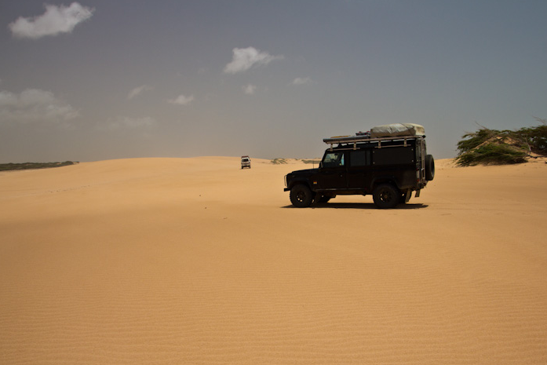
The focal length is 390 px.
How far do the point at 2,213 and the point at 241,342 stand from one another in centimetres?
1757

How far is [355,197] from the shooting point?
18033mm

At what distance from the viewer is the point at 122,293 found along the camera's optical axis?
5267 millimetres

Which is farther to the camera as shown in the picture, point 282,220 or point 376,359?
point 282,220

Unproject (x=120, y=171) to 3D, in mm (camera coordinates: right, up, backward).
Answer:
(-18733, 1341, -47642)

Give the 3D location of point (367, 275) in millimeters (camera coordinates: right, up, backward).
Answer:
(1363, -1340, -5570)

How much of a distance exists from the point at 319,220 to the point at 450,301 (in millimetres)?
6378

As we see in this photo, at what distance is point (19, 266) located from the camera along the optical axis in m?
7.16

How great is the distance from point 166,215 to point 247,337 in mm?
10261

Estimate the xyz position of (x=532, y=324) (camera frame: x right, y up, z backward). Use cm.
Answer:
(259, -142, -382)

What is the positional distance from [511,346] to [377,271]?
7.70 ft

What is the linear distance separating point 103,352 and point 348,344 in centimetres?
231

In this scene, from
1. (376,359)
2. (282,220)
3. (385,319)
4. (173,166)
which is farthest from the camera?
(173,166)

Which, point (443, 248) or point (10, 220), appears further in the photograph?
point (10, 220)

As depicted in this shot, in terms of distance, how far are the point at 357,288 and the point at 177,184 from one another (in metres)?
24.7

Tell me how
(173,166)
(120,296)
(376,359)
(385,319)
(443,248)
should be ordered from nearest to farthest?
(376,359)
(385,319)
(120,296)
(443,248)
(173,166)

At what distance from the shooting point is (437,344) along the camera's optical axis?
3517 mm

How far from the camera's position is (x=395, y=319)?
13.4ft

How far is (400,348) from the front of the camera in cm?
348

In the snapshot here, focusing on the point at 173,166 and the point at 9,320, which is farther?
the point at 173,166

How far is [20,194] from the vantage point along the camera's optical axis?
28.2m

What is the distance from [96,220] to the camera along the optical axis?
1302cm

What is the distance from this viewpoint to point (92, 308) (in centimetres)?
480
